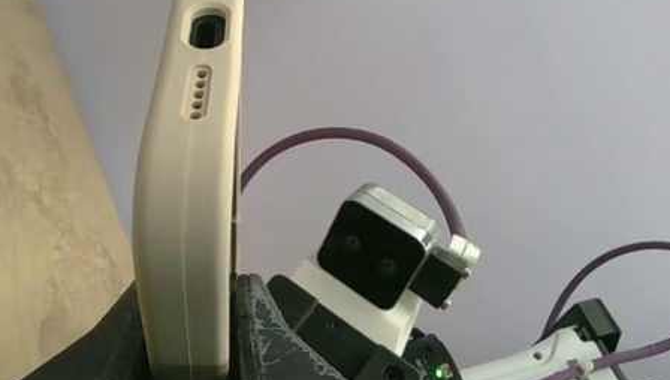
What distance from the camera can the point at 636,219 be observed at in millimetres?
832

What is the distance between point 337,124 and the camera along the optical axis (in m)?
0.836

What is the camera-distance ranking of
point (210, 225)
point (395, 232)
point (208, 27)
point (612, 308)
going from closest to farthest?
point (210, 225) < point (208, 27) < point (395, 232) < point (612, 308)

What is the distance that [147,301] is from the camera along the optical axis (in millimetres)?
84

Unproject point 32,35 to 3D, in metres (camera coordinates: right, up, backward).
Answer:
(-0.369, 0.189, -0.735)

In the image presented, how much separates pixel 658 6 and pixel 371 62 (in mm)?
349

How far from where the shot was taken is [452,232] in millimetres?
832

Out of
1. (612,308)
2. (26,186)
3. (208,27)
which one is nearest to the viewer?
(208,27)

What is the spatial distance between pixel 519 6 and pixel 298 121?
310mm

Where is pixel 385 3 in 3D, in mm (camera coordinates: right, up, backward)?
(61, 240, -842)

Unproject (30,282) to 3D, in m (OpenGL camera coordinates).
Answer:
(-0.252, -0.077, -0.502)

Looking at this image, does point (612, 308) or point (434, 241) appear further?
point (612, 308)

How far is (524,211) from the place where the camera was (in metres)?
0.833

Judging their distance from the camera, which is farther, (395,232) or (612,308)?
(612,308)

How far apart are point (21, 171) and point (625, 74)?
0.707 metres

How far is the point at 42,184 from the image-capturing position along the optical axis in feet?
1.962

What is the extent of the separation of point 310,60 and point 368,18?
92 millimetres

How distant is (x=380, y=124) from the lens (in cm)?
83.6

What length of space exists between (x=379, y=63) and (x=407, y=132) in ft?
0.313

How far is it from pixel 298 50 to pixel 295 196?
0.627 feet

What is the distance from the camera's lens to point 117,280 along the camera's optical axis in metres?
0.706

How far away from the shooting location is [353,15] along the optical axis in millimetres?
841

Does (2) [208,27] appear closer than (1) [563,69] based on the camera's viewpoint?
Yes
